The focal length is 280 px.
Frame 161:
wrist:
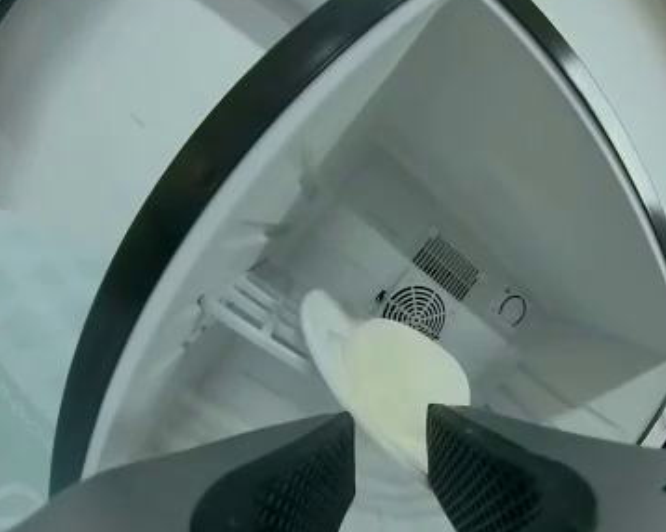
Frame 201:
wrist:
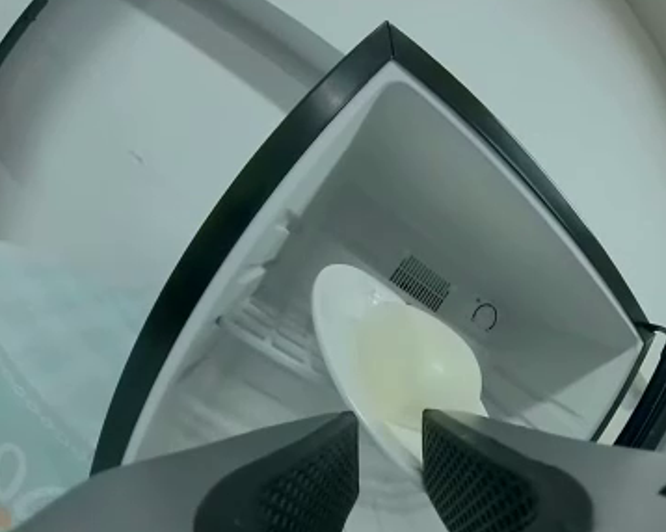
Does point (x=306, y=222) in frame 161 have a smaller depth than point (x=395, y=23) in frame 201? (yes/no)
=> Yes
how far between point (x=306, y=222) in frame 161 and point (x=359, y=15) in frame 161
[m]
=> 0.228 metres
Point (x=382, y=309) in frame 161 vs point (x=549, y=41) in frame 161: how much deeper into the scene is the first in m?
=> 0.232 metres
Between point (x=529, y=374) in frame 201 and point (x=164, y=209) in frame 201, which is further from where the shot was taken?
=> Point (x=164, y=209) in frame 201
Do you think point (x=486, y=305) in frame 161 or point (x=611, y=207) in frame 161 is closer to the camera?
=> Point (x=611, y=207) in frame 161
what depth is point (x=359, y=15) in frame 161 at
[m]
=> 0.090 metres
